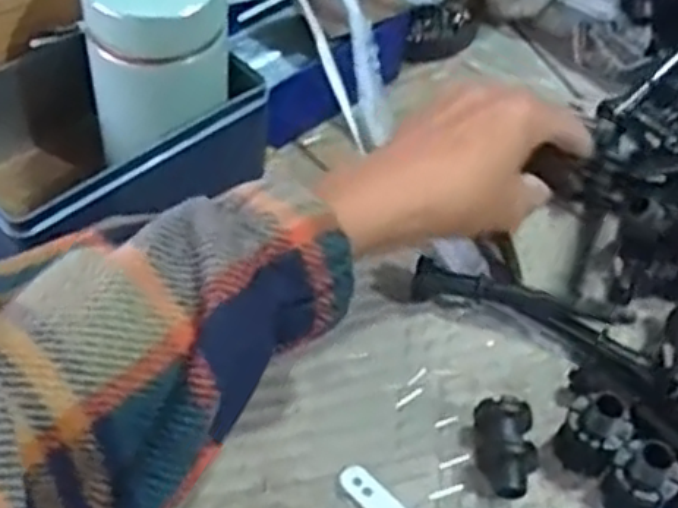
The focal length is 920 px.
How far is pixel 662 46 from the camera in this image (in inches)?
22.02

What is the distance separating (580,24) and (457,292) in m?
0.215

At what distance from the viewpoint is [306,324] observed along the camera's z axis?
34.9 cm

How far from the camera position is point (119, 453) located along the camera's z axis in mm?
297

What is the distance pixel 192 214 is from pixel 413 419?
0.451ft

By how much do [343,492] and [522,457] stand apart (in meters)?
0.072

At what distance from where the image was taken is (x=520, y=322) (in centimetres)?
43.2

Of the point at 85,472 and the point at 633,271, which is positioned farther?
the point at 633,271

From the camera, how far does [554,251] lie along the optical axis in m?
0.466

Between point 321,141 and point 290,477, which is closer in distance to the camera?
point 290,477

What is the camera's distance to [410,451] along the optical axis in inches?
15.30

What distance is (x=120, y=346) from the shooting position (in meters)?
0.292

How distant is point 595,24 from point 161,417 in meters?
0.372

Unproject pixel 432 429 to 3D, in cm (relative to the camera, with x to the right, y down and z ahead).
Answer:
(3.9, 7.4, 39.6)

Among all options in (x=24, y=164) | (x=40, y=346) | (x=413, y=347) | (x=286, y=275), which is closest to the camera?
(x=40, y=346)

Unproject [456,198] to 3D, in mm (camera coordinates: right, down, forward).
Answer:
(49, -23, 392)

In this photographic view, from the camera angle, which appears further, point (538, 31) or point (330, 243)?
point (538, 31)

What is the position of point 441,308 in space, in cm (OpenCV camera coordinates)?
(4.7, 2.5, 43.8)

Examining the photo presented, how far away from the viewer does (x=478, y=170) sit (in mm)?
399

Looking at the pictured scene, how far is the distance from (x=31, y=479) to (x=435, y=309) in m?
0.217

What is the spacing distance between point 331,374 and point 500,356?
77 millimetres

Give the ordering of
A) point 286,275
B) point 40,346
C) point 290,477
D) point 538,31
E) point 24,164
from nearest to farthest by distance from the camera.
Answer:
point 40,346
point 286,275
point 290,477
point 24,164
point 538,31

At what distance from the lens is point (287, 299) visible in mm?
334
